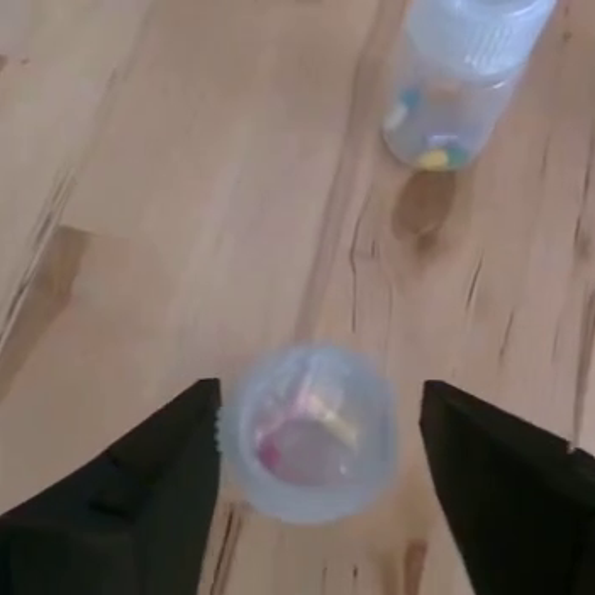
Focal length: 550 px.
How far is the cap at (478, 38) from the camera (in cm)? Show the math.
Actual size ≈ 3.0 cm
Opposite edges: (411, 38), (536, 38)
Apparent size = 536 − 411 = 125 px
Distance from the camera = focal length × actual size ÷ apparent size = 550 × 3.0 ÷ 125 = 13.2 cm
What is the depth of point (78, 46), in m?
0.202
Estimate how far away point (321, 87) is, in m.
0.193
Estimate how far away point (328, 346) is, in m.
0.164
